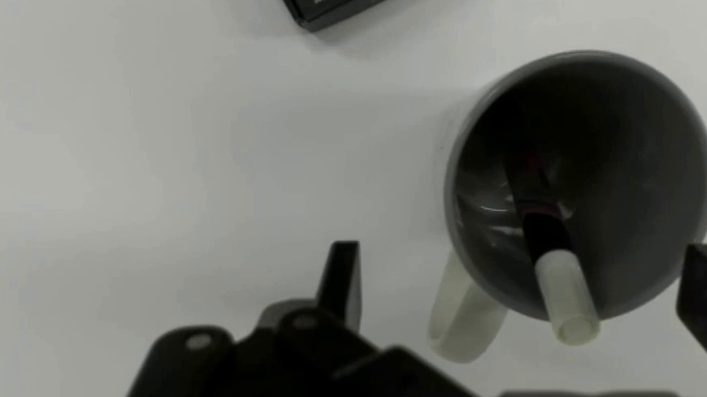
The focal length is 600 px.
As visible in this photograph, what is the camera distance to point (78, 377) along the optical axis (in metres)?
0.329

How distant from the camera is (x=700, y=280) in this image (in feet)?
0.466

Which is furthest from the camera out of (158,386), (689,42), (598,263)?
(689,42)

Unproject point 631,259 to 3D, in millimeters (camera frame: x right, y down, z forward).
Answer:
(90, 20, 186)

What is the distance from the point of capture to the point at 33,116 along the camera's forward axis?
0.307 meters

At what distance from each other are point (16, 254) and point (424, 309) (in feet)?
0.686

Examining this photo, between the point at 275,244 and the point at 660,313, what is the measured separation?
211 mm

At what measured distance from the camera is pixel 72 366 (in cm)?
32.8

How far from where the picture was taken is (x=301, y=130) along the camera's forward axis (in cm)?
30.3

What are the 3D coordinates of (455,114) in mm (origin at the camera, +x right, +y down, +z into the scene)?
(52, -43, 299)

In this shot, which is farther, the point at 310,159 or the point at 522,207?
the point at 310,159

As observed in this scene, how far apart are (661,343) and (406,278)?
146mm

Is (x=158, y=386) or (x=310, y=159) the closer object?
(x=158, y=386)

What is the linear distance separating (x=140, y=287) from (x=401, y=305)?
0.441 ft

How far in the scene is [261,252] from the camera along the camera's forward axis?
31.4 centimetres

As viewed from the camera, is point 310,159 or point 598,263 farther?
point 310,159

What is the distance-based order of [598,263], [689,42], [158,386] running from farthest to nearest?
[689,42] > [598,263] > [158,386]

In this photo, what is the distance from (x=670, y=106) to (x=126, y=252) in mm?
262

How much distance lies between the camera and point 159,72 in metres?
0.302

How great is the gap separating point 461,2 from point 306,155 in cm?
10.8

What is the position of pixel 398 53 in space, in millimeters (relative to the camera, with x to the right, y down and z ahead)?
(23, -72, 295)

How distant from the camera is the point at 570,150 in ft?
0.779

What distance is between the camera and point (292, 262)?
1.031 ft
